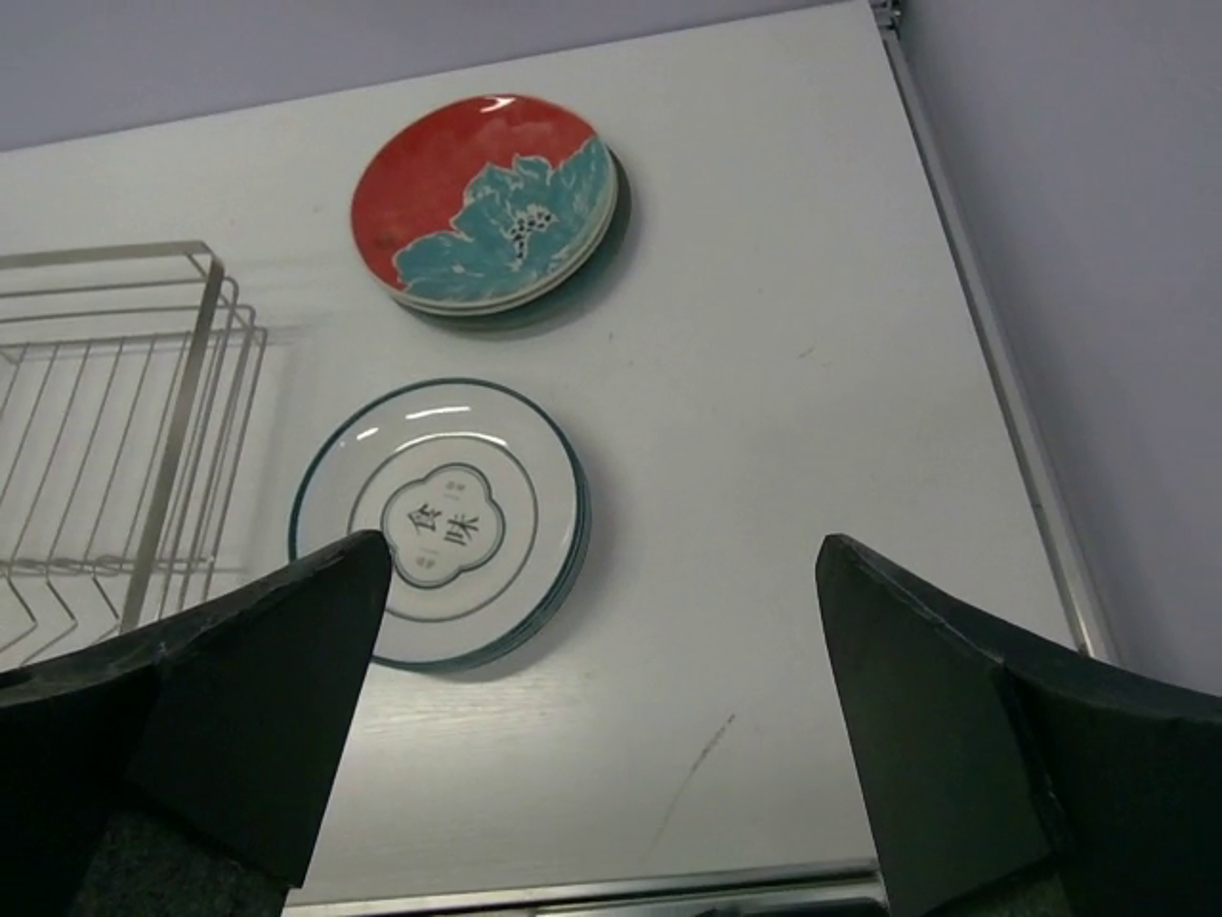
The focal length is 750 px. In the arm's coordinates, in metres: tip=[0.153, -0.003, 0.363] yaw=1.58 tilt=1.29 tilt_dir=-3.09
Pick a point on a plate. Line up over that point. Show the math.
Plate: at (468, 478)
Spot straight below the gripper: (702, 708)
Gap right in the image ≈ -0.161 m
Gap up in the image ≈ 0.155 m
Image right, in the arm's axes = (cos(yaw), sin(yaw)) = (cos(1.58), sin(1.58)) = (-0.009, 1.000)
Image up, in the arm's axes = (-sin(yaw), cos(yaw)) = (-1.000, -0.009)
Move = gap right × image right + gap up × image up = -0.161 × (-0.009, 1.000) + 0.155 × (-1.000, -0.009) = (-0.154, -0.162) m
Target = tip + move = (0.153, -0.003) + (-0.154, -0.162) = (-0.001, -0.165) m
Length of the move = √((-0.154)² + (-0.162)²) = 0.224 m
Lined up before the move (within 0.02 m)? 0.224 ≥ 0.02, so no
